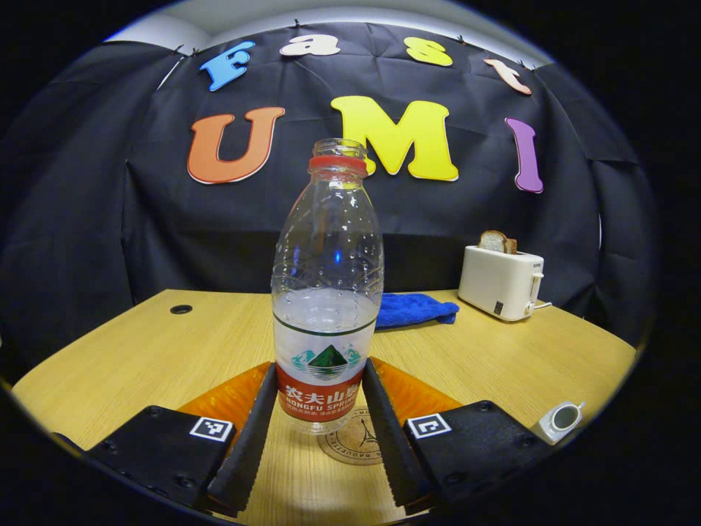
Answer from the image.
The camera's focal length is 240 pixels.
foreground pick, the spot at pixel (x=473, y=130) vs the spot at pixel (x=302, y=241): The spot at pixel (x=302, y=241).
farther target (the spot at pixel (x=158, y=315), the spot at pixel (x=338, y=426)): The spot at pixel (x=158, y=315).
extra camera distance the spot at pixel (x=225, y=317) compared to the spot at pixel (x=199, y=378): 17.6 centimeters.
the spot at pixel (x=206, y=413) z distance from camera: 6.8 centimeters.
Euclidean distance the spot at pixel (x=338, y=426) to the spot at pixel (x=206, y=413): 9.8 centimeters.
